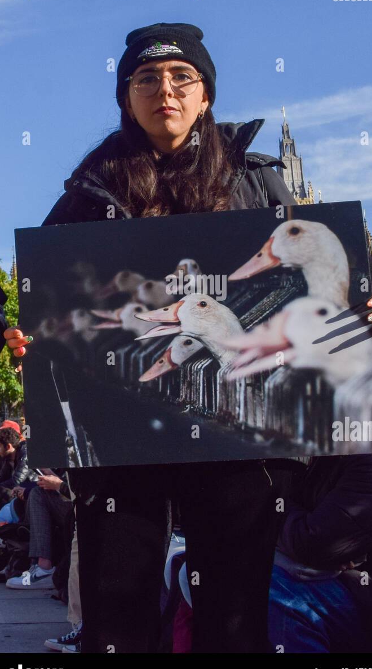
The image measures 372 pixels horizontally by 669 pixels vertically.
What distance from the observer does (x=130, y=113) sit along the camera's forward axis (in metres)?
3.04

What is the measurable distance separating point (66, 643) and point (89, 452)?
304 cm

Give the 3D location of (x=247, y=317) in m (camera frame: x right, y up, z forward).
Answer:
(0.19, 0.05, 2.77)

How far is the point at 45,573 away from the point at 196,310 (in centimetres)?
614

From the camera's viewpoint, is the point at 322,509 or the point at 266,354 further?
the point at 322,509

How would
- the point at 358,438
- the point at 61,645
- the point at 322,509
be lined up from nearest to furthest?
the point at 358,438 < the point at 322,509 < the point at 61,645

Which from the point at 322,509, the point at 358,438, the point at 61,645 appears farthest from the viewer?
the point at 61,645

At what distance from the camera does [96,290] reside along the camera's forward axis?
2.77 meters

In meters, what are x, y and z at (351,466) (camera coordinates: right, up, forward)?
(0.70, -0.56, 3.80)

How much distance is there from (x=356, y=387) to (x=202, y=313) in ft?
1.70

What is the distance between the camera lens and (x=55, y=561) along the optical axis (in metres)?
8.54

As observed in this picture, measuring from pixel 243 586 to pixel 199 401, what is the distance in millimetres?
563

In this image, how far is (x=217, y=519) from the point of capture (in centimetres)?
264

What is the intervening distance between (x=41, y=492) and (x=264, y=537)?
6064mm

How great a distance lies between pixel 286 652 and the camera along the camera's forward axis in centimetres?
298

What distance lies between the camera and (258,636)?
8.95 feet

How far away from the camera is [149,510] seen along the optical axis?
105 inches

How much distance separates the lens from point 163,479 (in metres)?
2.69

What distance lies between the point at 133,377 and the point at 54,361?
0.81ft

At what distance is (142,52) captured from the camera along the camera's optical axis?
2.93 metres

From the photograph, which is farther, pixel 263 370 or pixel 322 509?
pixel 322 509

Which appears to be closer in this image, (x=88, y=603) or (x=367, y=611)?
(x=88, y=603)

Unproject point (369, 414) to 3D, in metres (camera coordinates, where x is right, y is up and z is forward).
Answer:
(0.55, -0.24, 2.71)
